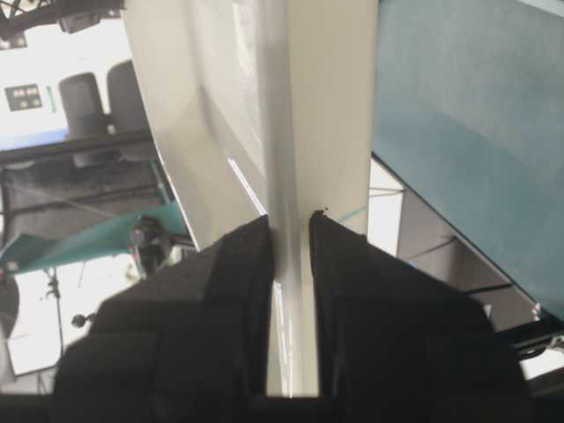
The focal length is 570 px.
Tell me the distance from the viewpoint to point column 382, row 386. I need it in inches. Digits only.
3
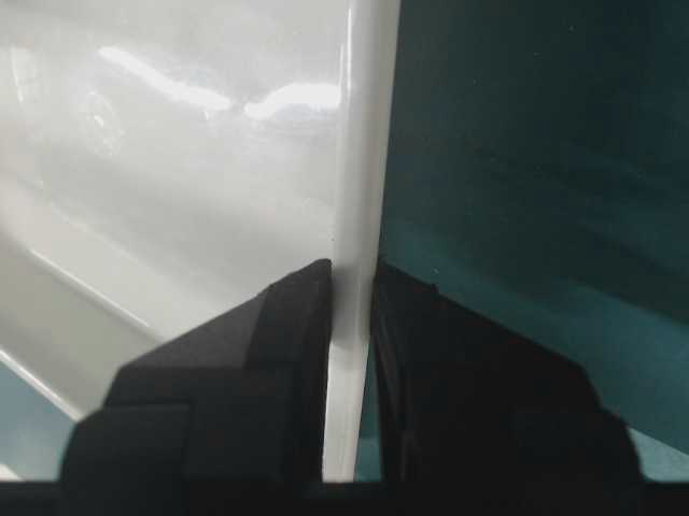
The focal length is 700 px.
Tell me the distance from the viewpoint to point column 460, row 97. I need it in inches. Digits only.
6
